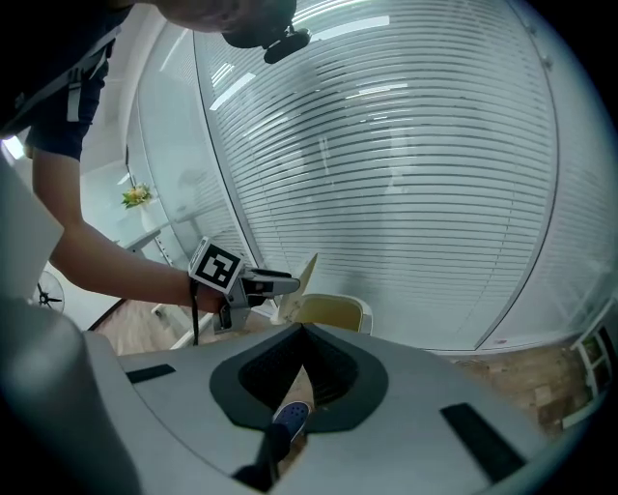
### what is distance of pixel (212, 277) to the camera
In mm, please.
195 mm

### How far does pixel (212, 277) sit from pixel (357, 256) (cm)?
35.6 cm

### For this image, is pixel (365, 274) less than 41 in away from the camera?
Yes

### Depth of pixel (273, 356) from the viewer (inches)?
2.7 in

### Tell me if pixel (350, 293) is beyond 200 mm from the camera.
Yes

